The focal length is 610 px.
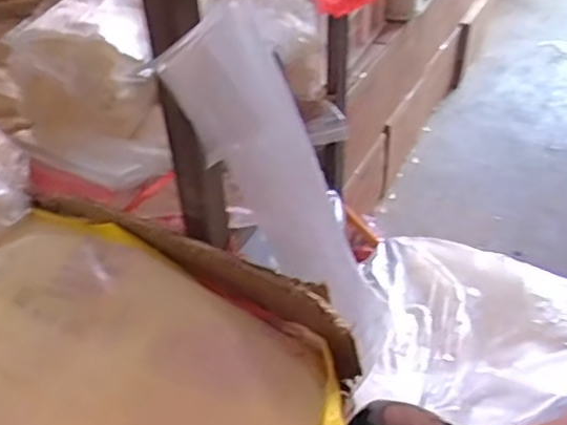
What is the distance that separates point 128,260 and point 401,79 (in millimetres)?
1111

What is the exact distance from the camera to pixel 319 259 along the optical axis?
1.973 ft

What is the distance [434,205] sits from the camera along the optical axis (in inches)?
60.85

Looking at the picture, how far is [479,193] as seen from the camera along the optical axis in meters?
1.551

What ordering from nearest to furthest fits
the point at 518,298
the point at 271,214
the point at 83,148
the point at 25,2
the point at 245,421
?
1. the point at 245,421
2. the point at 271,214
3. the point at 83,148
4. the point at 518,298
5. the point at 25,2

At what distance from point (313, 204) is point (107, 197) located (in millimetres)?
258

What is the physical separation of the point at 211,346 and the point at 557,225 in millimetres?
1137

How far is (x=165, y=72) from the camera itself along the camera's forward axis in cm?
46.8

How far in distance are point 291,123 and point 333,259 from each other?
0.160m

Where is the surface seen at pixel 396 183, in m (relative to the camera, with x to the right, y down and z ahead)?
(0.289, -0.075, 1.593)

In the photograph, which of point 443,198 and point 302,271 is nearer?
point 302,271

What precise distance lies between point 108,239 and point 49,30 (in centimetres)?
29.3

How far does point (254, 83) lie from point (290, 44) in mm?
378

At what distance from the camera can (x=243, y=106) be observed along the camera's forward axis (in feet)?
1.605

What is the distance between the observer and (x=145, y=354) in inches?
21.02

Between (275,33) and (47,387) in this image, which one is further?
(275,33)

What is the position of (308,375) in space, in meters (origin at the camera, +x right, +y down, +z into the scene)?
(0.022, 0.147, 0.546)

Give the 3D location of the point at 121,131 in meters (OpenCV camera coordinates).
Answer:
(-0.222, -0.110, 0.818)

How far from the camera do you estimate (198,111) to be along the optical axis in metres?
0.491

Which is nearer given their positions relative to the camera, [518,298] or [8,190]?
[8,190]

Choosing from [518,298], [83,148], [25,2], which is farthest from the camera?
[25,2]

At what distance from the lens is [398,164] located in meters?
1.733

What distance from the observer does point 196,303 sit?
0.567 metres
